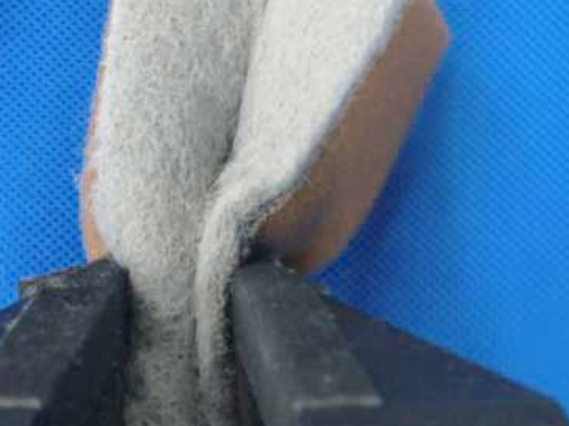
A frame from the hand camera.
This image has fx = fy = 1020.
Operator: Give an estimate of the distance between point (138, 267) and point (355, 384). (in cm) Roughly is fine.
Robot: approximately 6 cm
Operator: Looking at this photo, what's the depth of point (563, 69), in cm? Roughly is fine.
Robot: approximately 15 cm
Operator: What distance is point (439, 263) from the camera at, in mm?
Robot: approximately 150 mm
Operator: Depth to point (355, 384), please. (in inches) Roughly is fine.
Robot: approximately 3 in
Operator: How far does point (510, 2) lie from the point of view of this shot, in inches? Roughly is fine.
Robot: approximately 6 in
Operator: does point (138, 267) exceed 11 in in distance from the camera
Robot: no
